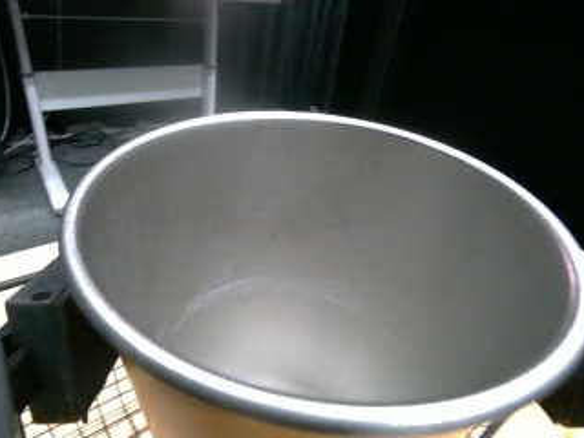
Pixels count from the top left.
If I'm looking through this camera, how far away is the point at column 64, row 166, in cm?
approximately 157.5 centimeters
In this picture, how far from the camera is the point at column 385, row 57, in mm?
approximately 1364 millimeters
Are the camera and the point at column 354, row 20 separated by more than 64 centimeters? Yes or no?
yes
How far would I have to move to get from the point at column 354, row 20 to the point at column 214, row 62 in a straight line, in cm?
approximately 67.5 centimeters
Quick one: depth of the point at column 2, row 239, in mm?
approximately 1186 millimeters
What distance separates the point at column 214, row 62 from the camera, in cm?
approximately 172.2 centimeters
